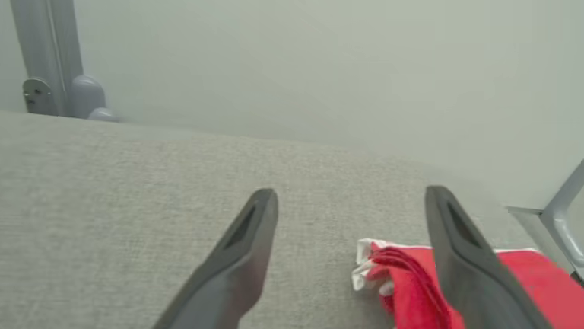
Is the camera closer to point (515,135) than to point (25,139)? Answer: No
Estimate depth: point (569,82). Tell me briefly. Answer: I'd say 62.3 cm.
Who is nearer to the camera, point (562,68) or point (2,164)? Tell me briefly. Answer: point (2,164)
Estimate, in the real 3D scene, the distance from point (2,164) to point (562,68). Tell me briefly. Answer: It comes to 76.1 cm.
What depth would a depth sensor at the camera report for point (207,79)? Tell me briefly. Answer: It's 60.1 cm away.
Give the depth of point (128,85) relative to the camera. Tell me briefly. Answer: I'd estimate 60.1 cm.
